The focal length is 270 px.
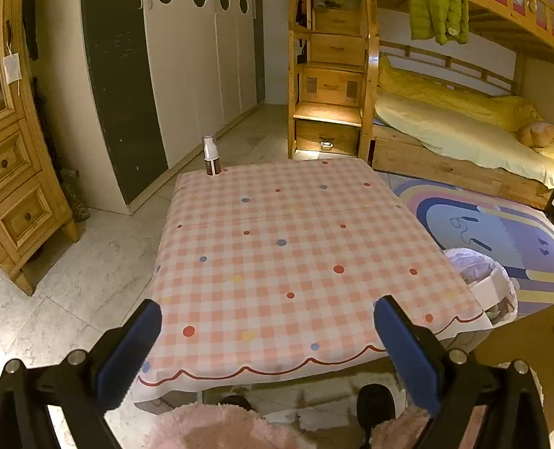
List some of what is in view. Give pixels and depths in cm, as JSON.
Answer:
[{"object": "desk", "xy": [290, 249], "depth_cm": 39.9}]

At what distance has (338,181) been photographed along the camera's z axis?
0.562 m

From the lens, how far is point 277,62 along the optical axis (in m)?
2.510

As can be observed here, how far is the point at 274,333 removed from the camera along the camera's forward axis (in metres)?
0.289

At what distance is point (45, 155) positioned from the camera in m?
0.763

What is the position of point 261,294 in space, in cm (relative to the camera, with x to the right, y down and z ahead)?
(-2.0, 9.0, 33.5)

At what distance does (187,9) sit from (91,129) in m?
0.945

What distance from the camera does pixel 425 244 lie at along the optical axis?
0.403 metres

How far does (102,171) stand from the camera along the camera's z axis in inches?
41.02

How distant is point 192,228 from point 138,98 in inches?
39.59

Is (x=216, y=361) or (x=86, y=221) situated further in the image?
(x=86, y=221)

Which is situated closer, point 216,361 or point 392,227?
point 216,361

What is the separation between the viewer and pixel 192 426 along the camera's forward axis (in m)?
0.159

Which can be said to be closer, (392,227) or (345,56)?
(392,227)

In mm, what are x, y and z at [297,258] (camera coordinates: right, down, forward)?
(30, 49, 384)

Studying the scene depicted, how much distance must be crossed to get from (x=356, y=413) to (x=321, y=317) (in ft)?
1.532

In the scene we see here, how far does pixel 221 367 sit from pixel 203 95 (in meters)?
1.756

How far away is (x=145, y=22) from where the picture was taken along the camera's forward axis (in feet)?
2.912
